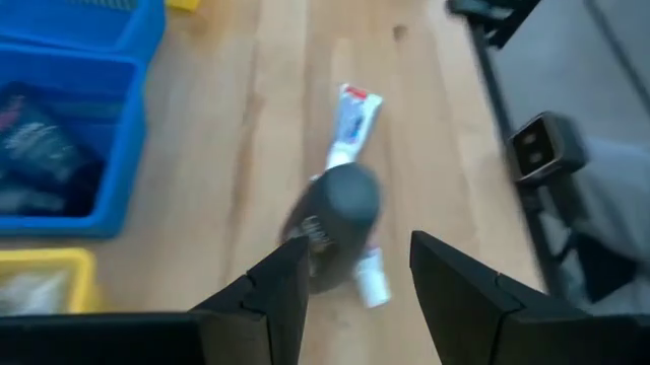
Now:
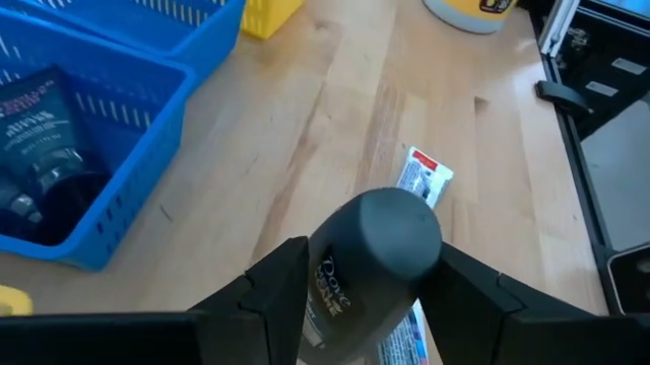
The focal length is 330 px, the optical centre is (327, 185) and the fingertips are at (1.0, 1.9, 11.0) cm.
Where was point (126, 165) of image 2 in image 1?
[117, 154]
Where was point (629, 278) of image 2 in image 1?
[522, 150]
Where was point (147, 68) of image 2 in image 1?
[101, 67]
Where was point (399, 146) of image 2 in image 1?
[333, 85]
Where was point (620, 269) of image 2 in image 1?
[516, 144]
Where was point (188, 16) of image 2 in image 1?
[116, 1]
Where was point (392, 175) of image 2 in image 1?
[331, 112]
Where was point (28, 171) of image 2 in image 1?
[41, 172]
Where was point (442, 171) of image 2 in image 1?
[372, 99]
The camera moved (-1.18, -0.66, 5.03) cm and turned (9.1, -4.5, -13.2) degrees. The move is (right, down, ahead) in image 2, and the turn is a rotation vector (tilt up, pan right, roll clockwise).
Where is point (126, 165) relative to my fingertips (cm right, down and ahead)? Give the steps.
Same point in image 1: (117, 154)
Lens distortion: small
With the camera's turn undone = (117, 154) rotated by (-9.1, 4.5, 13.2) degrees = (160, 165)
Disparity in x = 160 - 126 = 34 px
Pixels from centre = 160 - 327 = -167 px
Depth = (focal length * move right - pixels from centre * move ahead) / disparity = (330 * (-1.18) - (-167) * 5.03) / 34 = (-389.4 - (-840.01)) / 34 = 450.61 / 34 = 13.3 cm
Right of the camera = (x - centre x) * depth / focal length = (126 - 327) * 13.3 / 330 = -8.1 cm
Down from the camera = (y - centre y) * depth / focal length = (165 - 185) * 13.3 / 330 = -0.8 cm
From the fingertips = (right, down, depth) - fingertips = (-8.1, -0.8, 13.3) - (1.0, 1.9, 11.0) = (-9.1, -2.7, 2.3) cm
Between the fingers? no
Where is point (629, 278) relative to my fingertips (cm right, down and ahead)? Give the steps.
Same point in image 1: (522, 150)
Lens distortion: small
With the camera's turn undone = (522, 150) rotated by (-9.1, 4.5, 13.2) degrees = (557, 253)
Disparity in x = 557 - 629 = -72 px
Pixels from centre = 557 - 327 = 230 px
Depth = (focal length * move right - pixels from centre * move ahead) / disparity = (330 * (-1.18) - 230 * 5.03) / (-72) = (-389.4 - 1156.9) / (-72) = -1546.3 / (-72) = 21.5 cm
Right of the camera: about 19.9 cm
Down from the camera: about 6.1 cm
From the fingertips = (right, down, depth) - fingertips = (19.9, 6.1, 21.5) - (1.0, 1.9, 11.0) = (18.9, 4.2, 10.5) cm
Between the fingers? no
